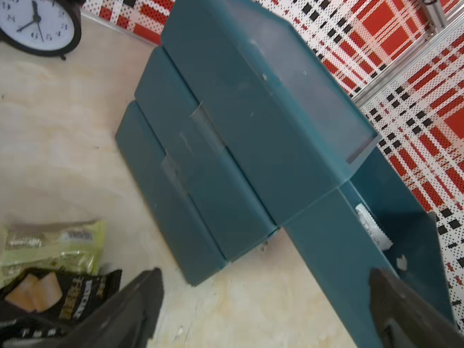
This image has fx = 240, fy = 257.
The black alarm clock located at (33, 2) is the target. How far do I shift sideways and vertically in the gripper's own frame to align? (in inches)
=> Aligning the claw with the black alarm clock located at (33, 2) in the end effector's frame takes 10.6 in left and 4.2 in up.
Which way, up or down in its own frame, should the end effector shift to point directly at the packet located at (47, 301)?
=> For pointing at the packet located at (47, 301), the required vertical shift in gripper coordinates is down.
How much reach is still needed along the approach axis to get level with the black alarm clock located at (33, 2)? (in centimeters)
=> Measured along the approach axis, the fingertips are short of the black alarm clock located at (33, 2) by 25.5 cm.
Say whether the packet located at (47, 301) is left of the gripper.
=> Yes
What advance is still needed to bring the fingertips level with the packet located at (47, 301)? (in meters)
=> The gripper's remaining advance to be level with the packet located at (47, 301) is 0.047 m.
